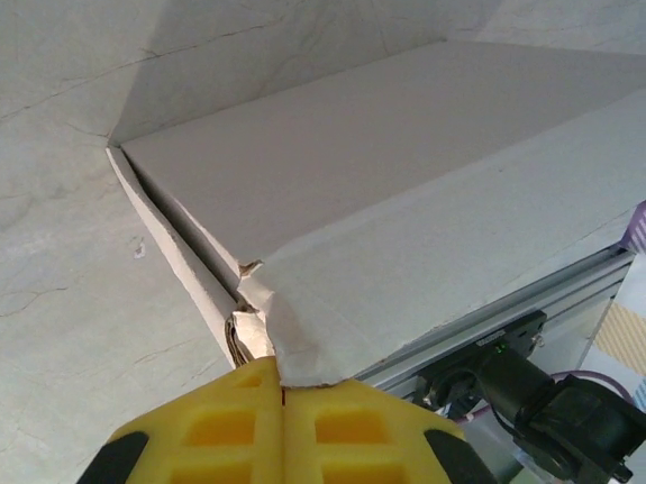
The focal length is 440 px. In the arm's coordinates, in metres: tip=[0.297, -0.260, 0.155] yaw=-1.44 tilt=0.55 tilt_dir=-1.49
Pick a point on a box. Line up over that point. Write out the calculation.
Box: pixel (357, 208)
Where the gripper would land: (120, 176)
Gap right in the picture: about 0.027 m
Gap up in the picture: about 0.029 m (as if seen from straight overhead; perspective puts the point's pixel below the landing spot)
Picture right, in the arm's axes = (cos(yaw), sin(yaw)) = (cos(-1.44), sin(-1.44)) = (0.130, -0.991)
Picture up, in the arm's axes = (-sin(yaw), cos(yaw)) = (0.991, 0.130)
Move = gap right * picture right + gap up * picture up = 0.027 * (0.130, -0.991) + 0.029 * (0.991, 0.130) = (0.032, -0.023) m
Goal = tip + move = (0.297, -0.260) + (0.032, -0.023) = (0.329, -0.283) m
Length of the move = sqrt(0.032^2 + (-0.023)^2) = 0.039 m
Lined up before moving (within 0.02 m)? 0.039 >= 0.02, so no
